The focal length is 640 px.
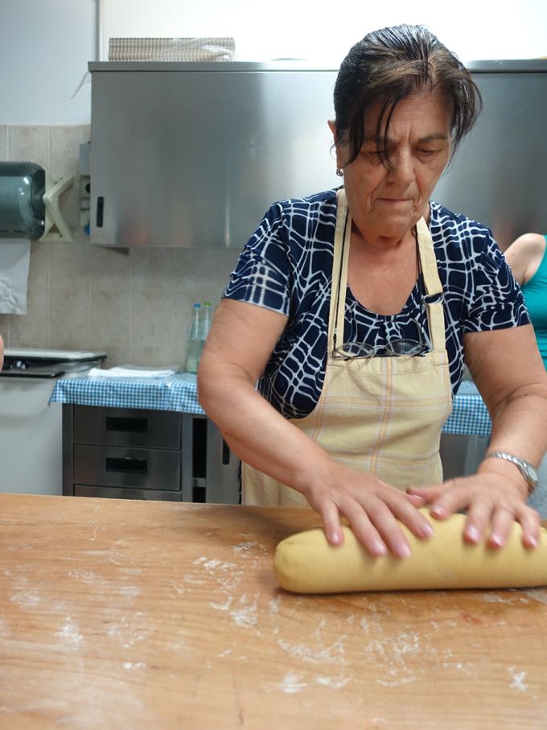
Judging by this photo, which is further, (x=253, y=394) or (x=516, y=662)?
(x=253, y=394)

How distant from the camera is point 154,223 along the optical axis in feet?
8.88

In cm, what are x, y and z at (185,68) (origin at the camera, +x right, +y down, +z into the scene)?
(-36, -121, 262)

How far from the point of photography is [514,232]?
2594mm

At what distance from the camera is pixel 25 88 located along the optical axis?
3105mm

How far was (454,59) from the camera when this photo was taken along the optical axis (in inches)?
34.7

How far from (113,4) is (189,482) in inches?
88.7

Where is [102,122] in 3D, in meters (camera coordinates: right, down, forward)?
(-0.71, -1.01, 2.68)

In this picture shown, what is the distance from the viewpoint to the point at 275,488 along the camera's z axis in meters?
1.13

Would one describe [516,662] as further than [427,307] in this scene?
No

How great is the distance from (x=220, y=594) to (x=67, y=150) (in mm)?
2889

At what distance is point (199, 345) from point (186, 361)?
107 mm

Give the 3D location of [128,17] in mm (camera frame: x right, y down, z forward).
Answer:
(-682, -1632, 3006)

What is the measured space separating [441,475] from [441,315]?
33 cm

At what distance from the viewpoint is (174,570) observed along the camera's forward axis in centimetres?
75

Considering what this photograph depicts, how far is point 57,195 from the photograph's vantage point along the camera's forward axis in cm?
304

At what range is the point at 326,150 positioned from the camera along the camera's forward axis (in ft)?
8.67

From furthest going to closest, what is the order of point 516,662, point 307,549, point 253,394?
point 253,394
point 307,549
point 516,662

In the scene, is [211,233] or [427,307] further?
[211,233]

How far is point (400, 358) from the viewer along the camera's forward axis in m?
1.04

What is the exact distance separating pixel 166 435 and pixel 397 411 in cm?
163

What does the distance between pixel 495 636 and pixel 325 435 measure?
475 millimetres

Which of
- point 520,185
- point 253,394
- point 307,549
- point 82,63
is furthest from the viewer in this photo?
point 82,63
